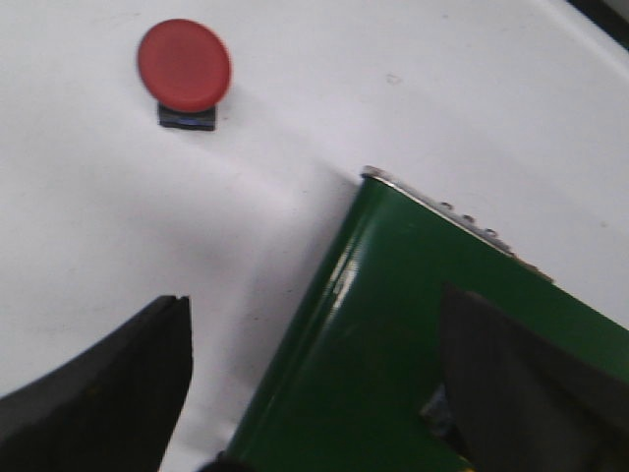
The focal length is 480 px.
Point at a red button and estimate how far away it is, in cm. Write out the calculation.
Location: (184, 66)
Edge pixels: (139, 65), (230, 65)
Size in pixels = 230 − 139 = 91 px
True size ≈ 3.7 cm
Depth = focal length × true size / size in pixels = 480 × 3.7 / 91 = 19.5 cm
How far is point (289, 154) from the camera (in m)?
0.289
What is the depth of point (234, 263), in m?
0.282
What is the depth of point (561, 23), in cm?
33.3
